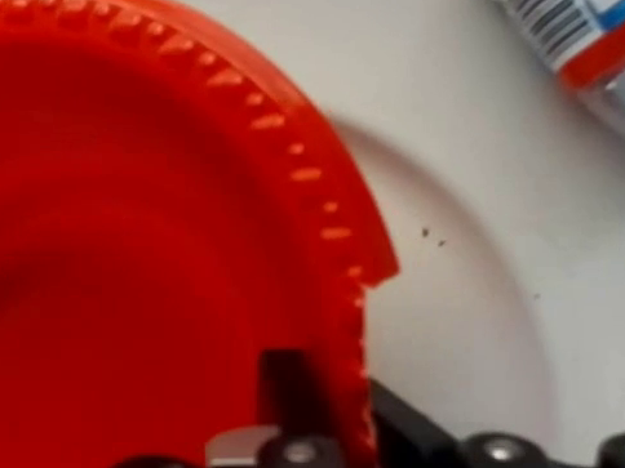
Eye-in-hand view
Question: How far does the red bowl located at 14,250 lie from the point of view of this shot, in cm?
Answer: about 20.0 cm

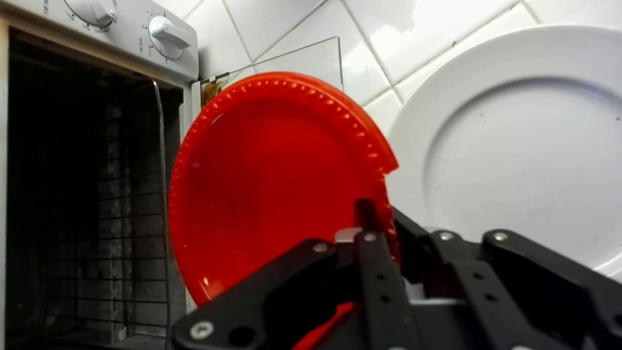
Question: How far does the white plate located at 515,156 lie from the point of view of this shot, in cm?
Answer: about 25.7 cm

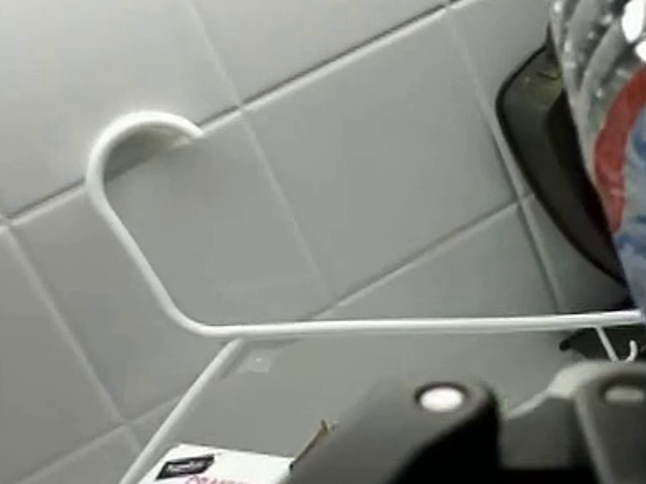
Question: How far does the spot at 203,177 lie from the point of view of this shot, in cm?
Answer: about 58.7 cm

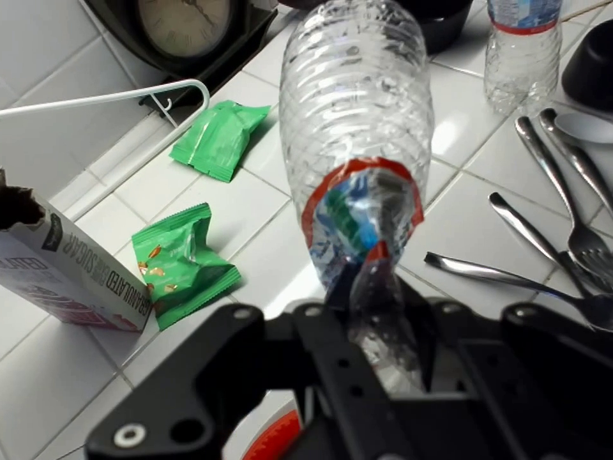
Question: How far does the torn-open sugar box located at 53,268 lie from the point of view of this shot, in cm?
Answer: about 32.7 cm

